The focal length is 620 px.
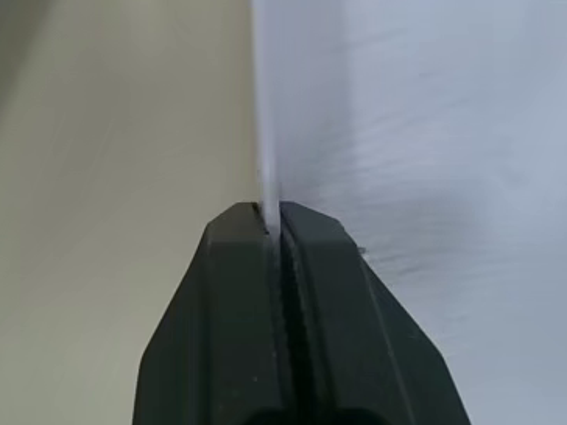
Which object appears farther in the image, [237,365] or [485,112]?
[485,112]

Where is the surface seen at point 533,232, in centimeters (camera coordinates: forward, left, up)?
(11.3, -4.3, -0.3)

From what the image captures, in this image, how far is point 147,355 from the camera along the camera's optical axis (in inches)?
2.62

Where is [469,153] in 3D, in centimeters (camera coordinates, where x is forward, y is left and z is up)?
(10.9, -3.1, 1.0)

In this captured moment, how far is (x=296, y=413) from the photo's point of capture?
6.5 centimetres

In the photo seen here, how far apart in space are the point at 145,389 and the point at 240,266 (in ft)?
0.060

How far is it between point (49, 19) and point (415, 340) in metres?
0.094

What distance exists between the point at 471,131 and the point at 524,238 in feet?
0.069

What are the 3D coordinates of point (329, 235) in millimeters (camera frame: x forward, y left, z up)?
(80, -6, -3)

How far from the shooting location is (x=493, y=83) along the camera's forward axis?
0.109 metres

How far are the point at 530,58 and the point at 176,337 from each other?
0.079 meters

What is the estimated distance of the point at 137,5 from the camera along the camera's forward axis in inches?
4.68

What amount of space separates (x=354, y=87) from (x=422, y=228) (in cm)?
2.7

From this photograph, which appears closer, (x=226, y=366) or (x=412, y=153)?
(x=226, y=366)

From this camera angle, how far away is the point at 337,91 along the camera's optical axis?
105 mm

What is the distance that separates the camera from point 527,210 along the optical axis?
0.112 m

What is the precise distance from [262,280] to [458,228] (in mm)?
50

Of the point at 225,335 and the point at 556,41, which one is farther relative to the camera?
the point at 556,41

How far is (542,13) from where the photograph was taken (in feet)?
0.359

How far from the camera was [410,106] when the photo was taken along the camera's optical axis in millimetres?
107

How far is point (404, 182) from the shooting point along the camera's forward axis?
0.354 ft
